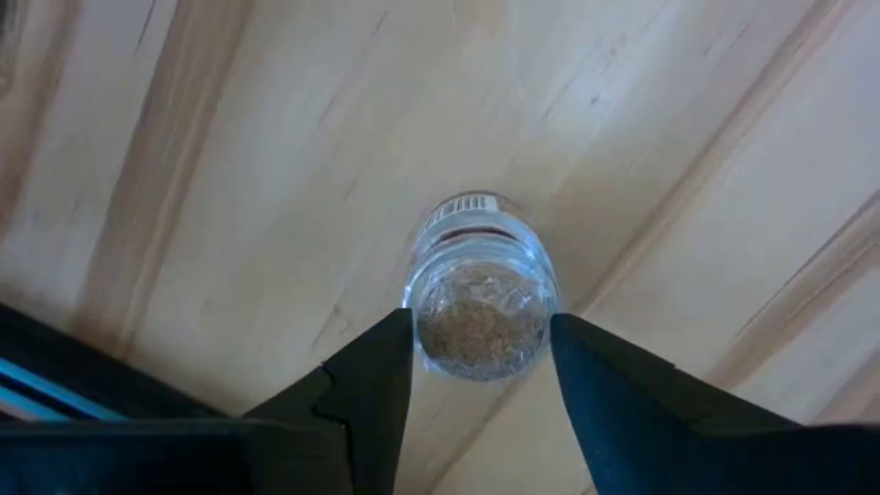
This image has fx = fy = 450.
finger-to-spice jar @ (481, 293) gap:
1.4 cm.
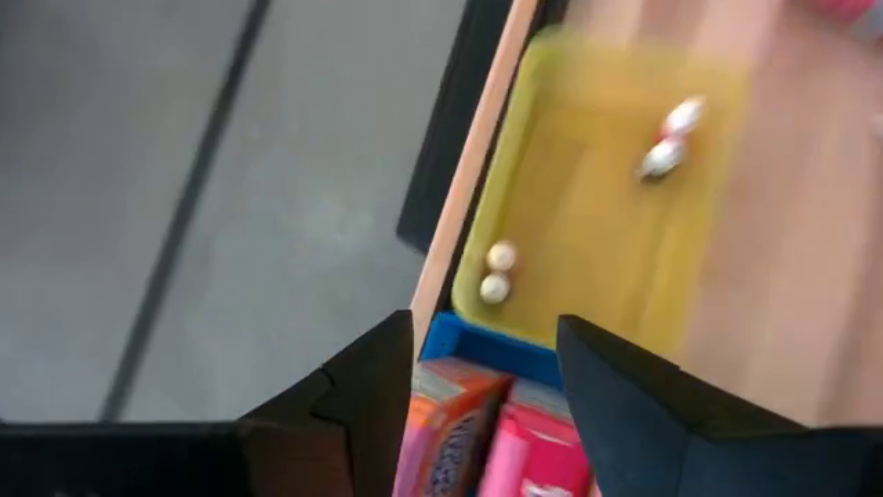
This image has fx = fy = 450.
finger-to-yellow tray @ (604, 229) gap:
23.1 cm.
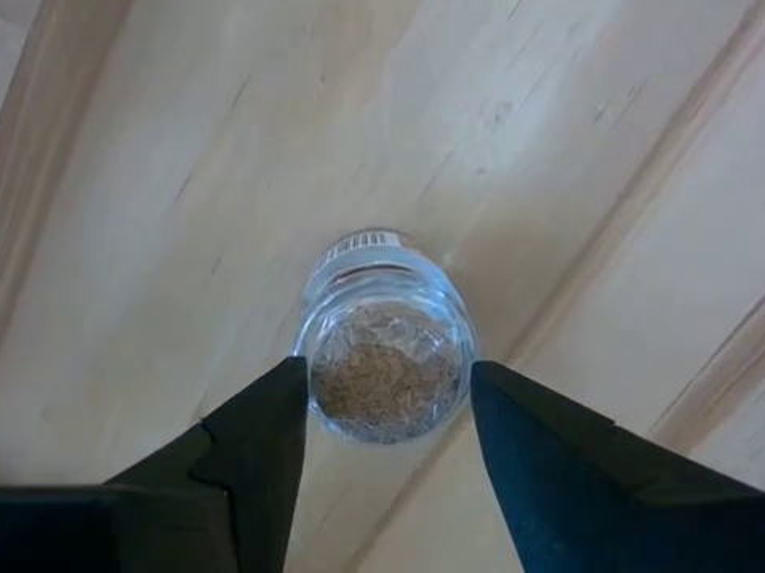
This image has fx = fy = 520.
finger-to-spice jar @ (388, 343) gap:
1.3 cm.
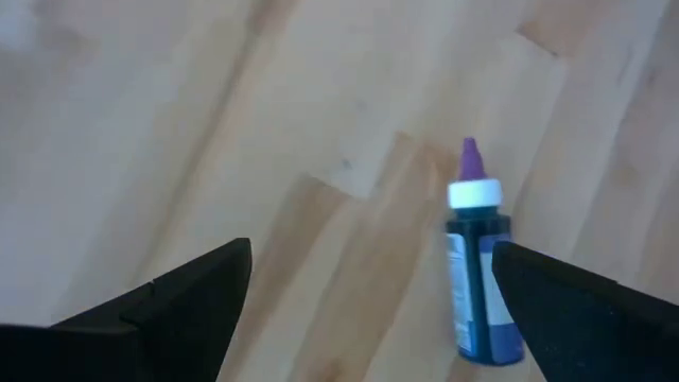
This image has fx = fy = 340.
finger-to-violet dye bottle @ (486, 330) gap:
10.2 cm.
